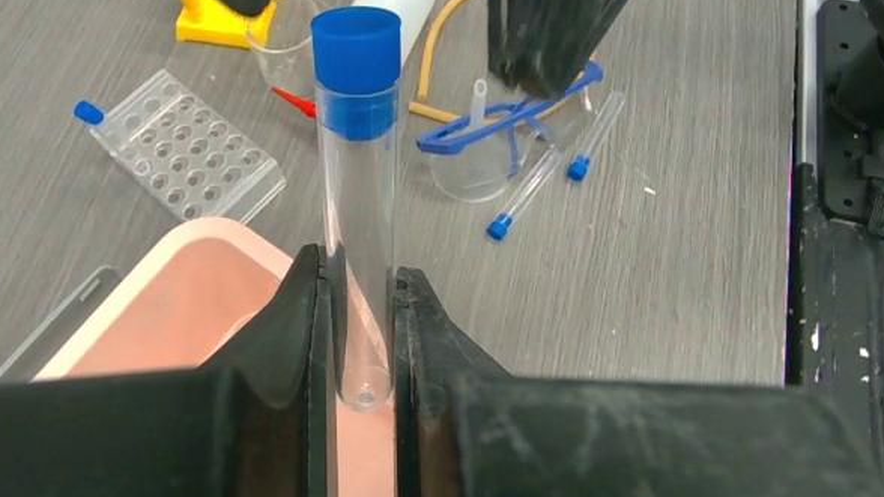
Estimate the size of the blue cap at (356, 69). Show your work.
Real span ≈ 1.9 cm
Opposite edges: (356, 6), (356, 140)
Apparent span = 140 - 6 = 134 px
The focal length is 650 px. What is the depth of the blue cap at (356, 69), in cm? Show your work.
Distance = focal length · real span / apparent span = 650 · 1.9 / 134 = 9.2 cm
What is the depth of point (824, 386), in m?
0.403
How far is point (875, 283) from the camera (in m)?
0.428
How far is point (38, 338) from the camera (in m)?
0.441
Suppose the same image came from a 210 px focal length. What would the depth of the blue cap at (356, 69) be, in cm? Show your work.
Distance = focal length · real span / apparent span = 210 · 1.9 / 134 = 3.0 cm
